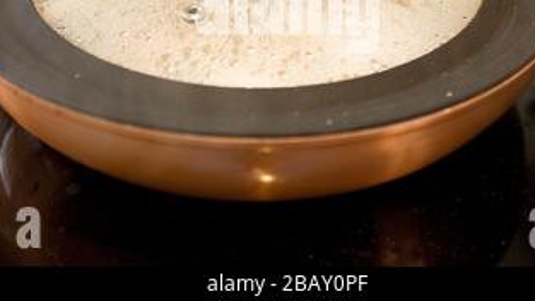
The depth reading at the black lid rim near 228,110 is 48.7 cm.
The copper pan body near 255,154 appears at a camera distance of 47.6 cm.
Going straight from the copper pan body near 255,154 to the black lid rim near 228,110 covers 2.4 cm.
